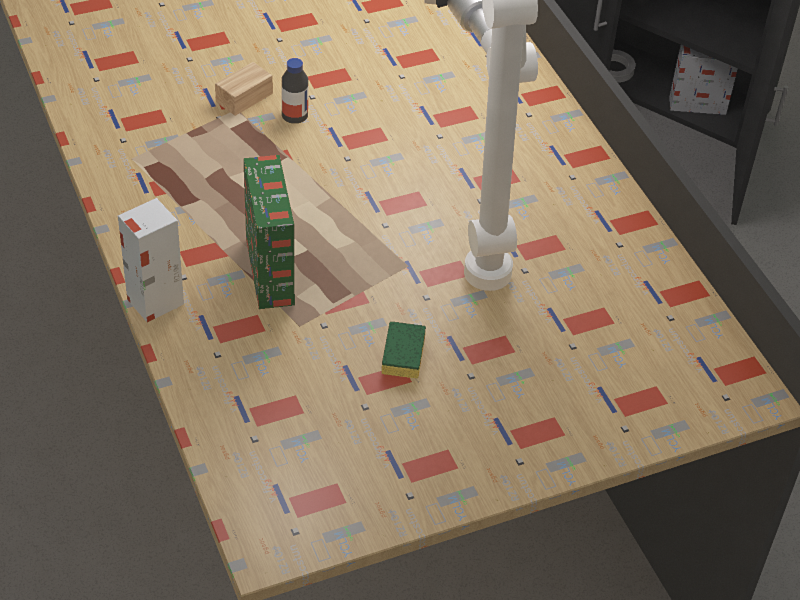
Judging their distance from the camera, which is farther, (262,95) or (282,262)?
(262,95)

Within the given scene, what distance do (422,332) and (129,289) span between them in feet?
1.634

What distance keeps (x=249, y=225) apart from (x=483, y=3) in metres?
0.573

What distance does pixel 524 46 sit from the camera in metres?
2.566

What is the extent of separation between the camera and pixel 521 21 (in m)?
2.451

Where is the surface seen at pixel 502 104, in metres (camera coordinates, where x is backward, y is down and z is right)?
(-2.553, -0.309, 0.162)

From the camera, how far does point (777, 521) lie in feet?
9.378

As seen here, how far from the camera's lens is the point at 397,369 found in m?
2.649

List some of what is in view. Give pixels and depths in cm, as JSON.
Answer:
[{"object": "box", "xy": [269, 231], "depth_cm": 261.8}, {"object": "sponge", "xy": [403, 349], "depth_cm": 266.5}]

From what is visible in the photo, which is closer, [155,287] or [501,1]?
[501,1]

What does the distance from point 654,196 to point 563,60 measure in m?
0.383

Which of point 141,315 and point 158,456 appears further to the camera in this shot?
point 158,456

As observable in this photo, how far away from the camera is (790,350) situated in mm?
2642

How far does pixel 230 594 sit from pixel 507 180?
1.155 metres

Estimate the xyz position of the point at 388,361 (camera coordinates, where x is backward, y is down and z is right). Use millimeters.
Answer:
(-2646, 101, -19)

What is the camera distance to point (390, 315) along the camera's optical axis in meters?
2.755

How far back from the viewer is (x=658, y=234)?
2.919 meters

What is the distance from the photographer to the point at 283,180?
2686 millimetres
